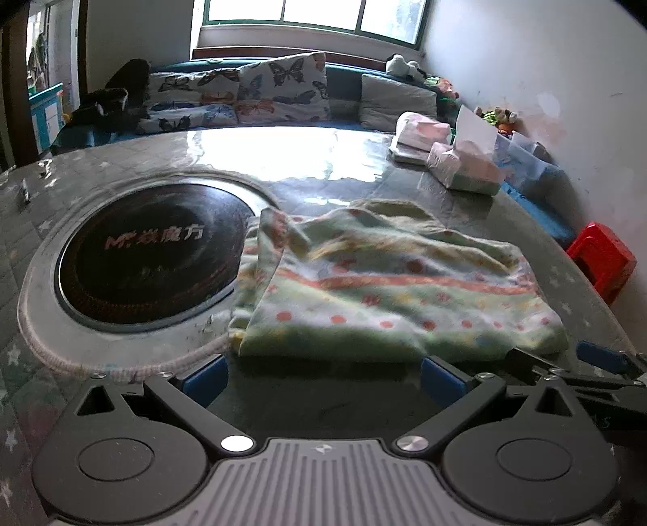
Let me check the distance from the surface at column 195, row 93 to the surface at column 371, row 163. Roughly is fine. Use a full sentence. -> The distance separating the surface at column 195, row 93 and the surface at column 371, row 163 is roughly 1.5 m.
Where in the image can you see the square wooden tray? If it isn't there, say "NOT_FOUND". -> NOT_FOUND
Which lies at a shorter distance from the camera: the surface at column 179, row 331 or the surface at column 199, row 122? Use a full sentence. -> Looking at the surface at column 179, row 331 and the surface at column 199, row 122, what sits nearer the lens is the surface at column 179, row 331.
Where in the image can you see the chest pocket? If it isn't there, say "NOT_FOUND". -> NOT_FOUND
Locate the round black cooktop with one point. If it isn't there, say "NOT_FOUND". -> column 153, row 254
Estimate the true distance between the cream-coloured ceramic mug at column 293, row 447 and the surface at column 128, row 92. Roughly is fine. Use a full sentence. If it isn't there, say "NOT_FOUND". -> NOT_FOUND
